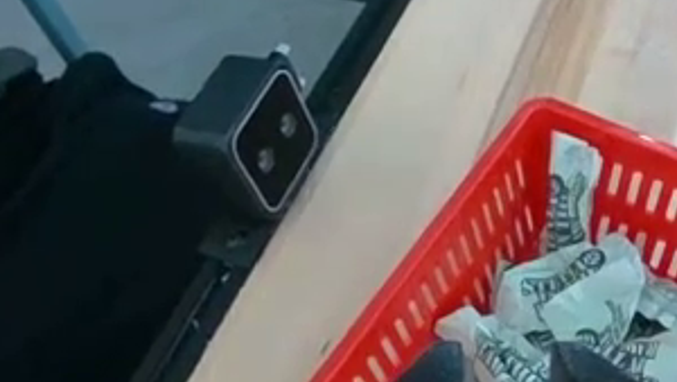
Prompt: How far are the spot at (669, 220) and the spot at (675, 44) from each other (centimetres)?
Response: 12.4 cm

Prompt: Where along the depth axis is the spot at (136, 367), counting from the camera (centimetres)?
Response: 27.8 cm

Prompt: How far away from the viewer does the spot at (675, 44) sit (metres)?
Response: 0.318 m

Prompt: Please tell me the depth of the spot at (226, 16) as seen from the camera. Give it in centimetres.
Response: 169.4 cm

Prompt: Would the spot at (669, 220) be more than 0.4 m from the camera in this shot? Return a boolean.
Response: False

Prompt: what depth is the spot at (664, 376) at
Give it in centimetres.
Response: 20.5 cm

